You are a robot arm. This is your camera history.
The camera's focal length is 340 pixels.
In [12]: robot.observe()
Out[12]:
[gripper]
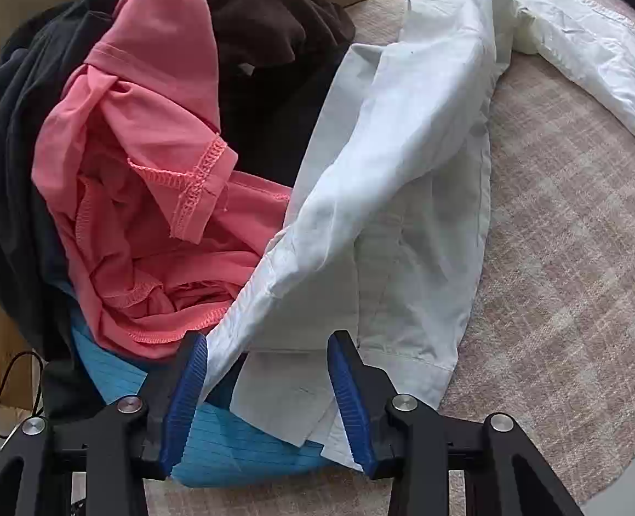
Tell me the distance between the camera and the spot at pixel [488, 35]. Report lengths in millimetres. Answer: 169 mm.
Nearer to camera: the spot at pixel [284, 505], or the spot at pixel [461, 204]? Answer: The spot at pixel [284, 505].
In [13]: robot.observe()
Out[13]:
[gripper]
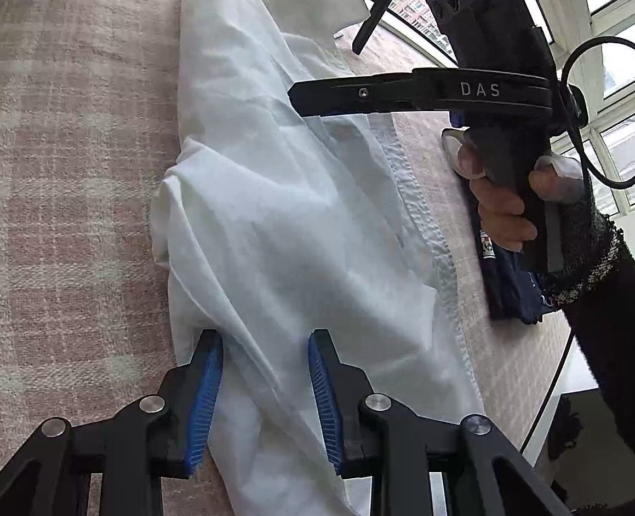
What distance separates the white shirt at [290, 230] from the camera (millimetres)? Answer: 135 mm.
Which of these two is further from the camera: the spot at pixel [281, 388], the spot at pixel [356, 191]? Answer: The spot at pixel [356, 191].
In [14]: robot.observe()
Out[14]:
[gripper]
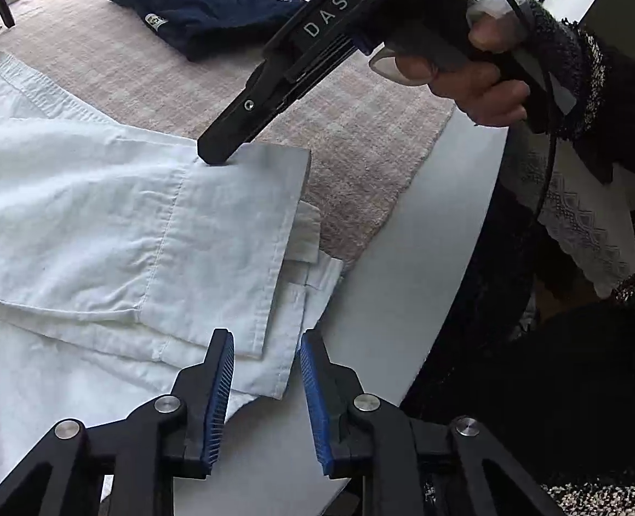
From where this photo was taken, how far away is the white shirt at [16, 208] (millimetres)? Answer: 145 mm.
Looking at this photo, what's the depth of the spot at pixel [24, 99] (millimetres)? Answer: 177 mm.
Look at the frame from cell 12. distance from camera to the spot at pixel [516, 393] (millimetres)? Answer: 144 mm.
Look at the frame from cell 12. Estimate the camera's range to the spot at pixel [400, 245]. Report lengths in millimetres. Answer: 169 mm.
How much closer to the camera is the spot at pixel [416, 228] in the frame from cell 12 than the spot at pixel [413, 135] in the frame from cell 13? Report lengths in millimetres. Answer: 182 mm.
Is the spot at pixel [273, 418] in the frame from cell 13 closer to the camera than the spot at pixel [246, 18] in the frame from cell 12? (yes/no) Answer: Yes.
